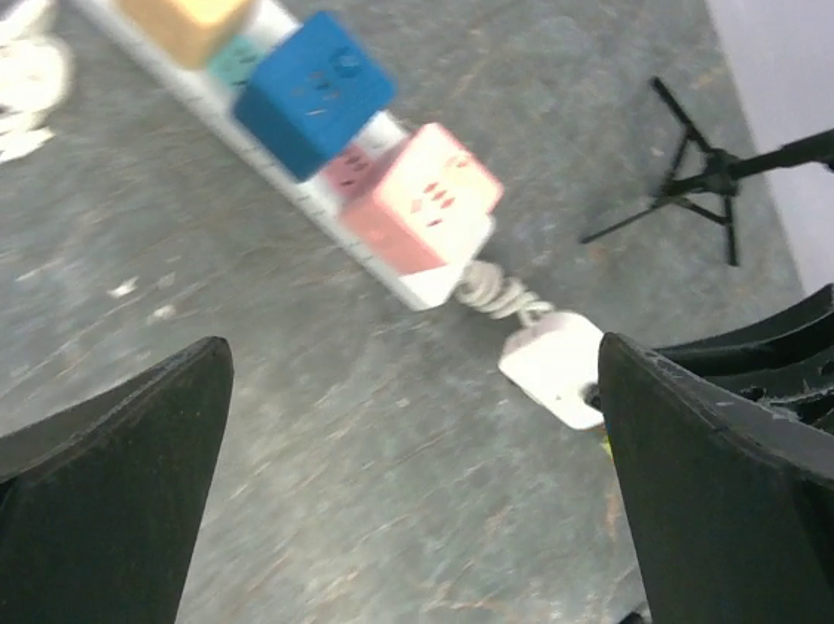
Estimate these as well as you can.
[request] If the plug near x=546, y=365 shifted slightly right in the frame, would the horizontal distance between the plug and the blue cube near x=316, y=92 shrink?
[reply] no
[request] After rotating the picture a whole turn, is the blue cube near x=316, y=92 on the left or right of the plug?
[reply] left
